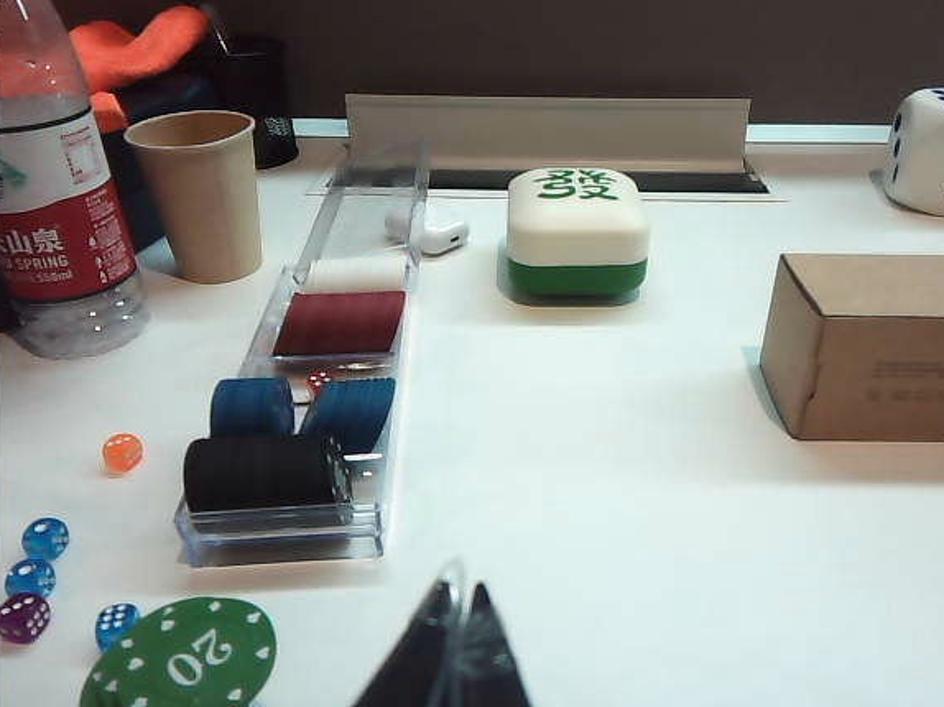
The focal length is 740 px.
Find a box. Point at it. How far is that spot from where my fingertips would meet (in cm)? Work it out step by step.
Where the fingertips would meet: pixel (457, 613), depth ≈ 9.5 cm
Box: pixel (887, 346), depth ≈ 32.6 cm
Forward = object depth - fingertip depth = 32.6 - 9.5 = 23.1 cm
Right of the fingertips ≈ 16.4 cm
Down from the fingertips ≈ -2.4 cm
Straight-line distance = √(forward² + right² + down²) = √(23.1² + 16.4² + (-2.4)²) = 28.4 cm
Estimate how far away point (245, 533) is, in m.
0.279
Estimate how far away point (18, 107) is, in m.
0.340
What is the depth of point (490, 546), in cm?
29.5
